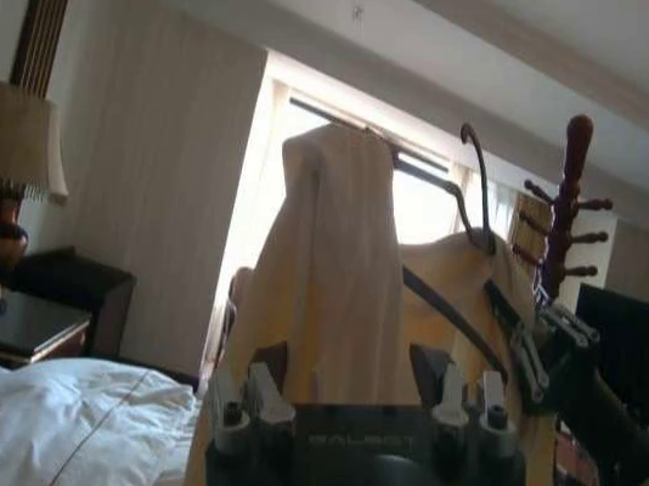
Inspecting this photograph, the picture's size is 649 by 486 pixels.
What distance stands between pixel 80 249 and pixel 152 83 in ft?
3.77

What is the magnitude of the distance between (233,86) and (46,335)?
7.293ft

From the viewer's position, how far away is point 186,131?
330.7 cm

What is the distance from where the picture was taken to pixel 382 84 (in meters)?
3.60

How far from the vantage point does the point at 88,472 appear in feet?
2.96

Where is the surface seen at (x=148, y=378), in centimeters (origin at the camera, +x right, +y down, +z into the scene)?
(-65.1, 37.6, 147.4)

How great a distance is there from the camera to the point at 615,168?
153.51 inches

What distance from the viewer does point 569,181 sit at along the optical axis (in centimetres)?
142.9

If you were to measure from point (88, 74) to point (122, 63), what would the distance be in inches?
17.68

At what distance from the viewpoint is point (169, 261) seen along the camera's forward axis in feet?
10.50

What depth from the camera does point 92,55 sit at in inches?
110.79

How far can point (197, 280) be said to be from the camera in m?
3.25

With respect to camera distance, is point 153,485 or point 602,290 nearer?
point 153,485

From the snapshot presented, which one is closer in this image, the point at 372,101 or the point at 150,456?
the point at 150,456

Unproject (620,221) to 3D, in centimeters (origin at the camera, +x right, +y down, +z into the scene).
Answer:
(341.9, -18.5, 444.7)

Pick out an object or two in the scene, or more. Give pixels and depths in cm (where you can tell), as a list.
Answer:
- garment (338,249)
- lamp (16,140): 166.9 cm

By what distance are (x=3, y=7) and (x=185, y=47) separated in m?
1.64

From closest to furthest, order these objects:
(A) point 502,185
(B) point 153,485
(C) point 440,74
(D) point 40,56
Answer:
(B) point 153,485
(D) point 40,56
(C) point 440,74
(A) point 502,185
